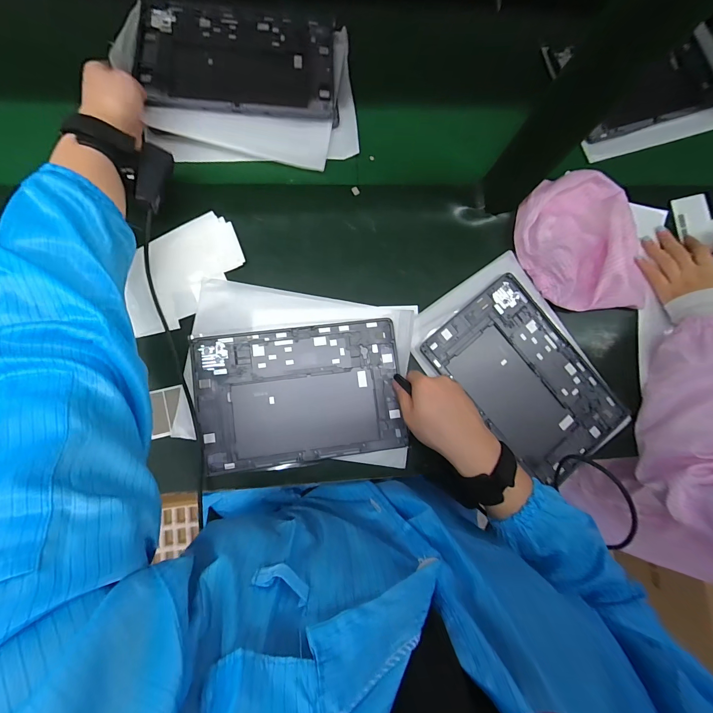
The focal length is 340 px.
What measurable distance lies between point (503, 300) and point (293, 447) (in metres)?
0.344

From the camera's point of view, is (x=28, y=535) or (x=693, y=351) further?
(x=693, y=351)

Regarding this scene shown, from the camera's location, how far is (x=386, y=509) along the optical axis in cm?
33.7

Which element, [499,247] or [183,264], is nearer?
[183,264]

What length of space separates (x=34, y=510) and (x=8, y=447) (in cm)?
4.8

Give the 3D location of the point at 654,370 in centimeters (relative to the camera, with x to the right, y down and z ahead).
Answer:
(41.0, 1.9, 46.1)

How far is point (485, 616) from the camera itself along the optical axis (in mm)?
211

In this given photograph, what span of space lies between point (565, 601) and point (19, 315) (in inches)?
18.03

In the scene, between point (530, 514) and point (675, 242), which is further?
point (675, 242)

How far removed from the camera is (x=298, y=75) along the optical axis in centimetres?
47.0

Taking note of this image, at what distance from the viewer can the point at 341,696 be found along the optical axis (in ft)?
0.499

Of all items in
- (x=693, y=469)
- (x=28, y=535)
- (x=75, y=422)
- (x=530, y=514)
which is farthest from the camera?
(x=693, y=469)

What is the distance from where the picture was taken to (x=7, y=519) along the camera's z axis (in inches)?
6.62

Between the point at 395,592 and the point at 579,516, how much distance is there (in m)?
0.243

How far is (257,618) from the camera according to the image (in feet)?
0.608

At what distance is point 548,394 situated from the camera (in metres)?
0.457

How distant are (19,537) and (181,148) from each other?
1.533ft

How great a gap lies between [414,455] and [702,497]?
1.043 feet

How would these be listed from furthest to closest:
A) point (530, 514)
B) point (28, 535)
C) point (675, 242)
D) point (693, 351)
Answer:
point (675, 242) > point (693, 351) > point (530, 514) > point (28, 535)

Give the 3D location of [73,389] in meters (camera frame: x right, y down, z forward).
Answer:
(-0.198, 0.023, 0.235)

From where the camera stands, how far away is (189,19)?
18.30 inches

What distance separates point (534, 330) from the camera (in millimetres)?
464

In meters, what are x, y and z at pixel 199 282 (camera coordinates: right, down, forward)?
(-0.201, -0.094, 0.429)
